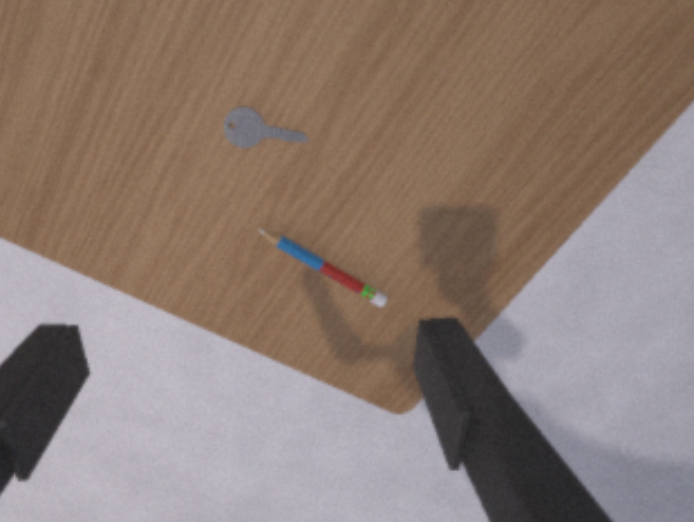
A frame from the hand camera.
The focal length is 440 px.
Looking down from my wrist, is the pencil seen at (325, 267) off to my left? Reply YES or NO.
NO.
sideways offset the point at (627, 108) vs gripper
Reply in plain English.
Best guess: 8.6 inches right.
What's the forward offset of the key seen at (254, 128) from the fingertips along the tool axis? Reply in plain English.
About 7.3 inches.
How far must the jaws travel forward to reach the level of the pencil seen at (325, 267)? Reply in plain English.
Still 7.1 inches.
